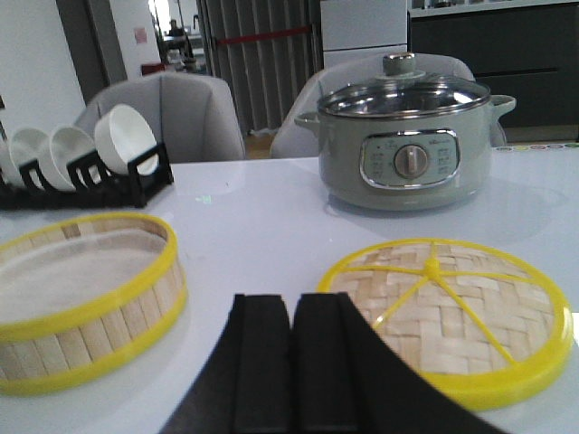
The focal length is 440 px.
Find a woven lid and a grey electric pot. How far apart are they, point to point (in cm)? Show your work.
Woven lid: pixel (475, 318), depth ≈ 35.5 cm
Grey electric pot: pixel (403, 135), depth ≈ 54.3 cm
Gap across the image ≈ 17.6 cm
Depth gap = 54.3 − 35.5 = 18.8 cm
Straight-line distance = √(gap across the image² + depth gap²) = √(17.6² + 18.8²) = 25.8 cm
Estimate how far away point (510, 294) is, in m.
0.382
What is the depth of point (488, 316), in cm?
35.8
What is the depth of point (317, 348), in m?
0.092
